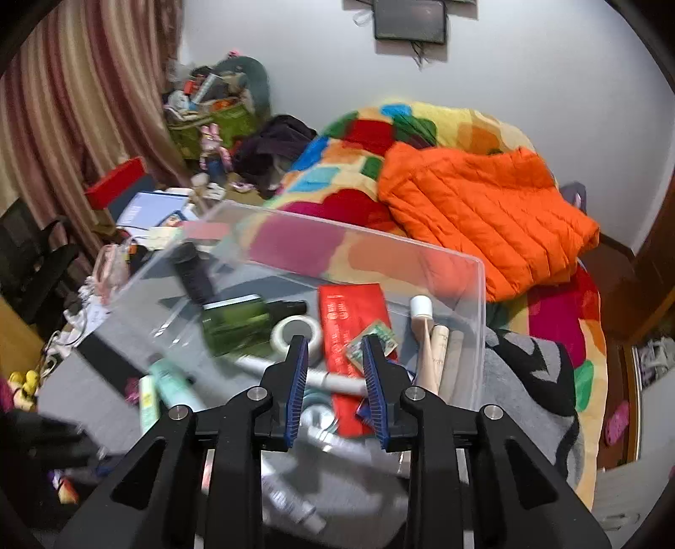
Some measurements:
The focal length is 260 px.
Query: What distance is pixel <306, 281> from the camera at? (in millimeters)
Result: 270 millimeters
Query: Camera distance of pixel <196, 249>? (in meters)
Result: 0.167 meters
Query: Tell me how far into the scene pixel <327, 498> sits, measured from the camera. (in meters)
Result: 0.127 meters
